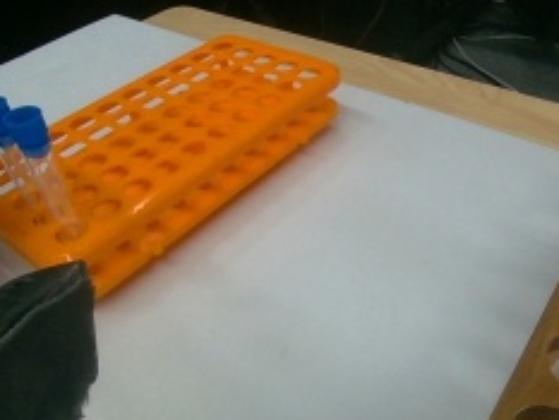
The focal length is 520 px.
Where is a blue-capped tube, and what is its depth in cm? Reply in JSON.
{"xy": [25, 123], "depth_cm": 22.4}
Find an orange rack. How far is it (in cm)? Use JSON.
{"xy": [183, 138], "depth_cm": 33.4}
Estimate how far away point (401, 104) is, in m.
0.424
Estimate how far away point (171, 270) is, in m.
0.315
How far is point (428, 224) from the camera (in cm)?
32.4
